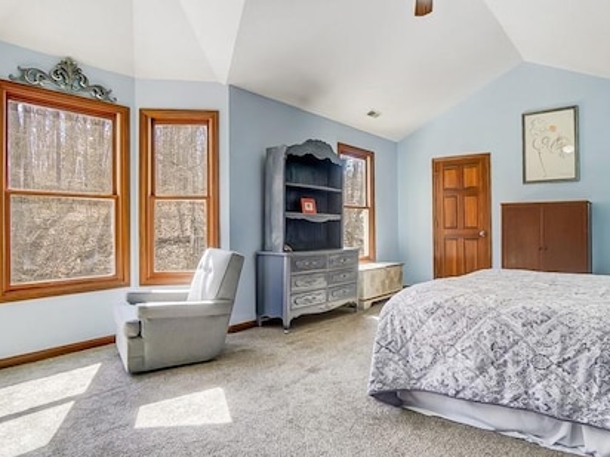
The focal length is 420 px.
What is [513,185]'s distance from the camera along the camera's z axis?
5.76 m

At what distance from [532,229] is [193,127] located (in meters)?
4.25

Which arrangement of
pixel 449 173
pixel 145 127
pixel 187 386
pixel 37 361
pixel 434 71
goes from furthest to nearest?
pixel 449 173
pixel 434 71
pixel 145 127
pixel 37 361
pixel 187 386

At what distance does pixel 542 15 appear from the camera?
4051mm

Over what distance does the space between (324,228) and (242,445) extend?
3591mm

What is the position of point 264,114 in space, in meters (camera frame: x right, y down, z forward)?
(-0.44, -1.29, 4.83)

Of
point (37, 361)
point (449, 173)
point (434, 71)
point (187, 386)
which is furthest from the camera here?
point (449, 173)

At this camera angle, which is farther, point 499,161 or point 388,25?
point 499,161

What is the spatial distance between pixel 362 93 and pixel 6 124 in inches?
145

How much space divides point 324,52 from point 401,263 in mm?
3283

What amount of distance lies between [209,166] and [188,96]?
0.73 metres

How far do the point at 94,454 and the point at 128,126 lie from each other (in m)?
3.12

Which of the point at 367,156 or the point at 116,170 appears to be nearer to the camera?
the point at 116,170

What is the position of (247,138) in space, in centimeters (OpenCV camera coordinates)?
(-60, -98, 464)

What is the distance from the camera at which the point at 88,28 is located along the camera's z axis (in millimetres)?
3724

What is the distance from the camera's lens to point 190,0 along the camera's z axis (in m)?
3.67

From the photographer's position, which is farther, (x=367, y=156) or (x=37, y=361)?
(x=367, y=156)

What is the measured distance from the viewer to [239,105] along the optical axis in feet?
14.9

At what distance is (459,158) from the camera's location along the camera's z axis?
6.25m

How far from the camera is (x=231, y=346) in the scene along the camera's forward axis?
3.94 m

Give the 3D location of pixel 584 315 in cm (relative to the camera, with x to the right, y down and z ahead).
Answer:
(132, 41, 191)

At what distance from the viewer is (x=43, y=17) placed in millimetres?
3490

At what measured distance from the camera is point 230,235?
4443 mm
